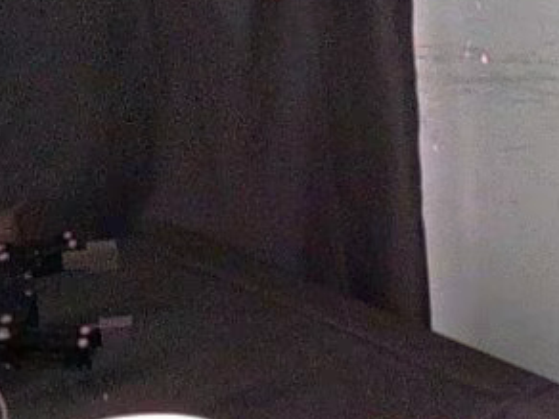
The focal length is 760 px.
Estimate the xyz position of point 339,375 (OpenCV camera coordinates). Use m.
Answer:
(0.045, 0.123, 0.546)

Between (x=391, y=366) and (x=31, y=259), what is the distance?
25.8 cm

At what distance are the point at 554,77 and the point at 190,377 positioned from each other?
0.50 metres

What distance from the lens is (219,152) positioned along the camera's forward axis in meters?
0.93

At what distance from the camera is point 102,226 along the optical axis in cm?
91.2

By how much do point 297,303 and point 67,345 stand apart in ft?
0.96

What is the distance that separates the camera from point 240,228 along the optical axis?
97.0 cm

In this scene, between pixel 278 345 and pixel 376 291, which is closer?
pixel 278 345

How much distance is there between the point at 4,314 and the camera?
1.427 feet

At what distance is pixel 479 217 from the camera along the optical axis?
3.053ft

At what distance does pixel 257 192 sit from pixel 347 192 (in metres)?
0.11

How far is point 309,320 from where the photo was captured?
0.65 meters

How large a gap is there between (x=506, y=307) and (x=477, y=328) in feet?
0.23

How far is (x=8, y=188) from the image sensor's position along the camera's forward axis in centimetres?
85.3

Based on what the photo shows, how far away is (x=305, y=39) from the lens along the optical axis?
3.004ft

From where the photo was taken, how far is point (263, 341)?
2.028ft

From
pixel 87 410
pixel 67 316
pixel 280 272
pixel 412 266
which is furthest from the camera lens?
pixel 412 266

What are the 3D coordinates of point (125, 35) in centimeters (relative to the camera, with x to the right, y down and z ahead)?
(-16.3, -18.6, 86.0)

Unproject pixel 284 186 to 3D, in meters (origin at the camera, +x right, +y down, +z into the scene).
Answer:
(0.009, -0.028, 0.973)

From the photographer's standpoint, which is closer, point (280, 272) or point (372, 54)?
point (280, 272)

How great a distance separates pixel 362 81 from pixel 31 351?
22.81 inches

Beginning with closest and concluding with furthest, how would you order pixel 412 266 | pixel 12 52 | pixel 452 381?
pixel 452 381 < pixel 12 52 < pixel 412 266

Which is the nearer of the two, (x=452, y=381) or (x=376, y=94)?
(x=452, y=381)
